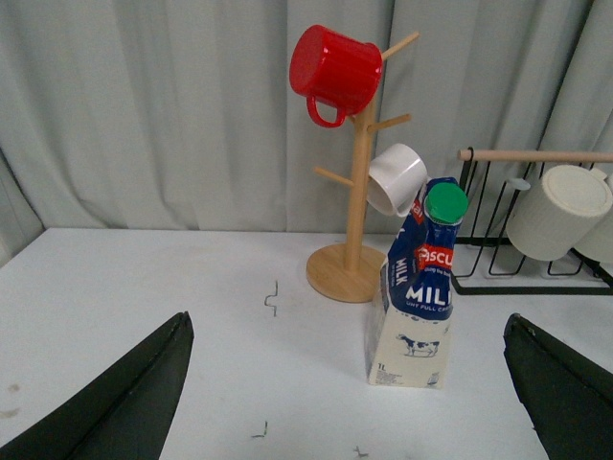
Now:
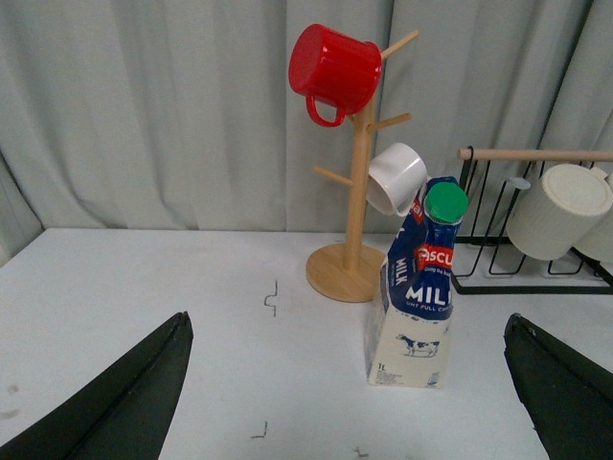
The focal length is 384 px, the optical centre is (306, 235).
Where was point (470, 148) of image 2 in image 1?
[470, 148]
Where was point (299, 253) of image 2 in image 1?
[299, 253]
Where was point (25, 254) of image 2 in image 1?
[26, 254]
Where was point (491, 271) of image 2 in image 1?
[491, 272]
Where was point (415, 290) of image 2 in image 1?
[415, 291]
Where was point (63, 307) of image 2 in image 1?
[64, 306]
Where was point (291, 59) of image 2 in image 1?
[292, 60]
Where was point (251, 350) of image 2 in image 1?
[251, 350]
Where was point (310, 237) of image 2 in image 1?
[311, 237]
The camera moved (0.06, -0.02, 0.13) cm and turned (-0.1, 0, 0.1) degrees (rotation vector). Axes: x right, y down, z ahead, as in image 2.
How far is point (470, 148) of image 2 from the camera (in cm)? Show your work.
Match in image 1: (470, 148)
Lens distortion: small
Without the rotation = (470, 148) rotated by (0.1, 0, -0.1) degrees = (470, 147)
Shift in y = 147 - 148 = -1 px, too small to triangulate
Estimated depth: about 47.1 cm
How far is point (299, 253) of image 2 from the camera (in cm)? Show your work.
Match in image 1: (299, 253)
Lens distortion: small
Without the rotation = (299, 253) rotated by (0.1, 0, -0.1) degrees = (299, 252)
Shift in y = 252 - 253 = -1 px, too small to triangulate
Estimated depth: about 58.6 cm
